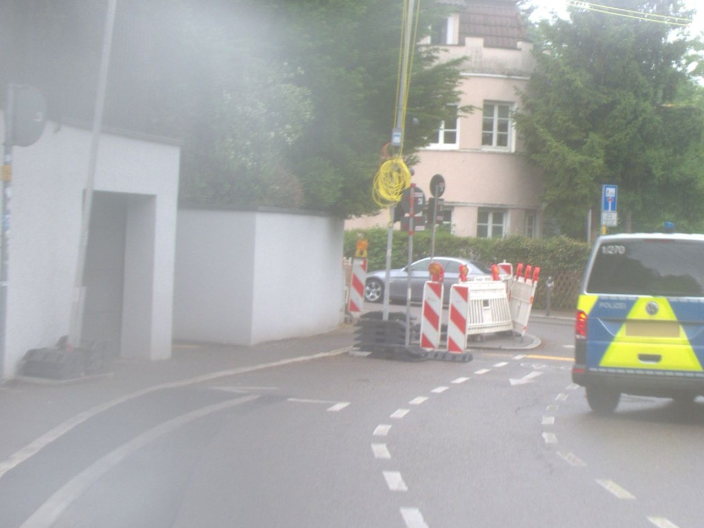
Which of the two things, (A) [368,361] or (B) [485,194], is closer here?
(A) [368,361]

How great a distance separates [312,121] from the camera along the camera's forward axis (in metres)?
29.2

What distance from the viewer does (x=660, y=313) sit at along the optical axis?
18.9m

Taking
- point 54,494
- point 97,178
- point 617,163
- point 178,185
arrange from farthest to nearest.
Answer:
point 617,163
point 178,185
point 97,178
point 54,494

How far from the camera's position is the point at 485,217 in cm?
5553

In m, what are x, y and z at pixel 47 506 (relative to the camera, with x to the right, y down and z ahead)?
(-1.73, 1.37, 10.72)

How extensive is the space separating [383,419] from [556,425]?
1883 mm

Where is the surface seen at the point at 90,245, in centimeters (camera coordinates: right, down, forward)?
(-292, -20, 2108)

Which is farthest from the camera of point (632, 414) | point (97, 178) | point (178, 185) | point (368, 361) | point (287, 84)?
point (287, 84)

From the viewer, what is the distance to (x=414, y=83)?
32.3 metres

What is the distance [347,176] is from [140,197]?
768 cm

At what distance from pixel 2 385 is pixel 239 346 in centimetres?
925

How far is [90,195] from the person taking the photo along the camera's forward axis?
2103 centimetres

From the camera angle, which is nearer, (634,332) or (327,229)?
(634,332)

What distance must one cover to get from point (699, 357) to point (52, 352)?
6.55 meters

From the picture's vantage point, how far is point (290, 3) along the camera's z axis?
101 feet

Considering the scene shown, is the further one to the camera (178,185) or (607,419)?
(178,185)

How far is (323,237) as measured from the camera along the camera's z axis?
31.2 m

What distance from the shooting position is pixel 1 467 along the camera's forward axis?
1273cm

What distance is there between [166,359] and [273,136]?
5833 mm

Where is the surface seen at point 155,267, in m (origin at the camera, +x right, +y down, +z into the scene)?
(-2.49, 0.05, 23.88)

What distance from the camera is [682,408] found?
1885 centimetres

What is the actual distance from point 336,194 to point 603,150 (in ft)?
77.1
